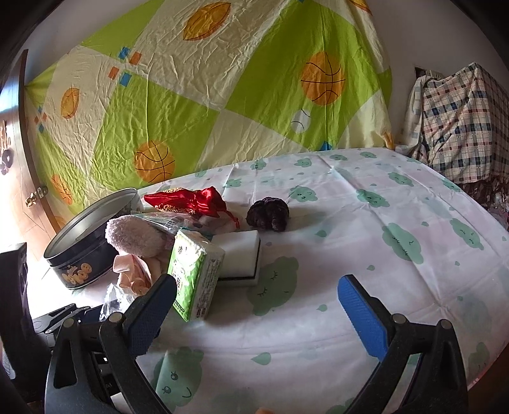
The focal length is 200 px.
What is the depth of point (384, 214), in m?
0.223
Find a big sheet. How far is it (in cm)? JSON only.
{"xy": [197, 95], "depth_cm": 42.8}
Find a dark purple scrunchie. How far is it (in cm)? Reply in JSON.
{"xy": [268, 214], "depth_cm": 23.4}
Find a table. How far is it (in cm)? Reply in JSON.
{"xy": [350, 223], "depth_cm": 22.5}
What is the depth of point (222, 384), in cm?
10.0
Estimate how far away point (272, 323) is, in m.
0.141
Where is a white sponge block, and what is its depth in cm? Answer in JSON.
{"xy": [239, 254], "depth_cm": 18.1}
